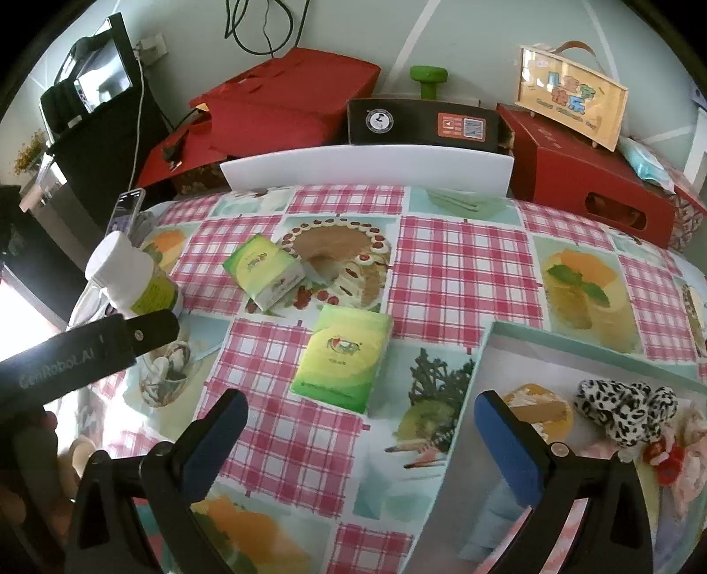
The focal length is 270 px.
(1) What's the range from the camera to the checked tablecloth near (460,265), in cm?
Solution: Approx. 20.6 centimeters
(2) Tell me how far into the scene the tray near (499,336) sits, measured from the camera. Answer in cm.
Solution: Approx. 15.2 centimeters
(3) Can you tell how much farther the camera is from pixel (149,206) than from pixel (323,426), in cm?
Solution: Approx. 31.8 centimeters
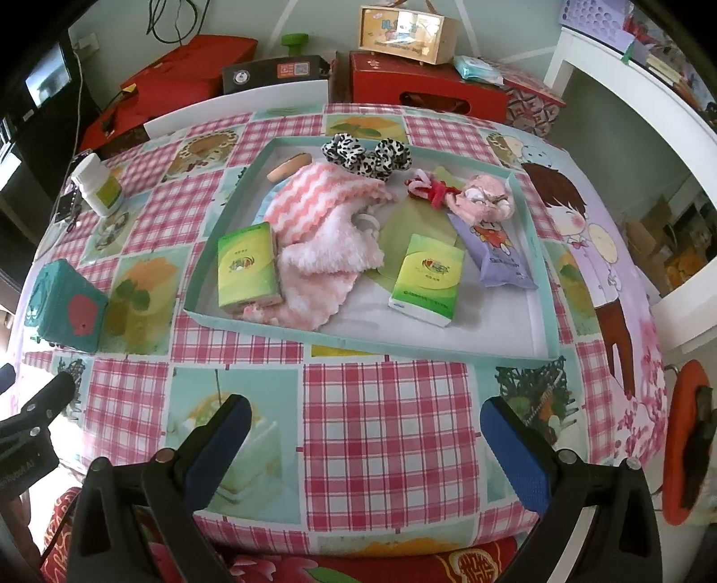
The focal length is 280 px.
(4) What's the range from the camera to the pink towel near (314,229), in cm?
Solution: Approx. 20.6 centimeters
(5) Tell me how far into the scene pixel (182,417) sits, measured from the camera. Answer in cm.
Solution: Approx. 17.1 centimeters
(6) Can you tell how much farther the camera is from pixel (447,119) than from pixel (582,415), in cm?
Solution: Approx. 17.0 centimeters
